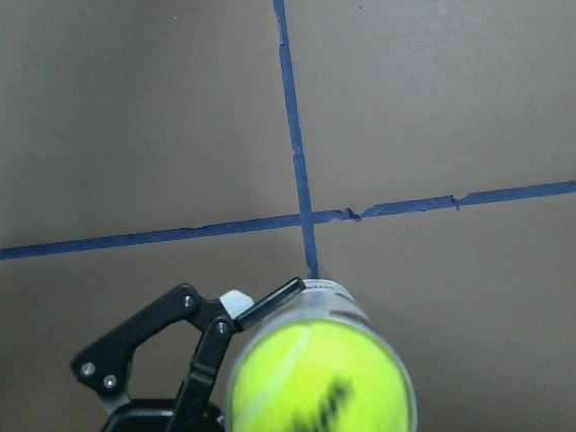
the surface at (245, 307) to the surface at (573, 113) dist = 34.5 centimetres.
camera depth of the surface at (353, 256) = 40.1 centimetres.
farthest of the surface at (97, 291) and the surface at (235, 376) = The surface at (97, 291).
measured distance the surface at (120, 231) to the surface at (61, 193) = 6.6 centimetres.
